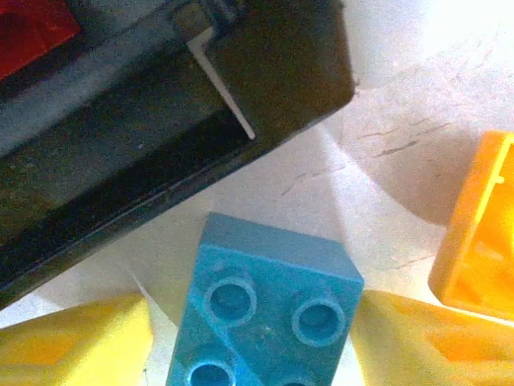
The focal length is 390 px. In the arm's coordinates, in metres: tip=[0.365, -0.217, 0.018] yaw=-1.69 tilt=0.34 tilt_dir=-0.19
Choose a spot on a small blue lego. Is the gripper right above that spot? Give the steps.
Small blue lego: at (274, 293)
Going straight down, the gripper lands at: (249, 308)
Error right in the image: about 0.003 m
Error up in the image: about 0.014 m
Image right, in the arm's axes = (cos(yaw), sin(yaw)) = (cos(-1.69), sin(-1.69)) = (-0.119, -0.993)
Image up, in the arm's axes = (-sin(yaw), cos(yaw)) = (0.993, -0.119)
Move = error right * image right + error up * image up = 0.003 * (-0.119, -0.993) + 0.014 * (0.993, -0.119) = (0.014, -0.005) m
Goal = tip + move = (0.365, -0.217) + (0.014, -0.005) = (0.379, -0.222) m
Length of the move = sqrt(0.014^2 + (-0.005)^2) = 0.015 m
Lined up (within 0.02 m)? 0.015 < 0.02, so yes
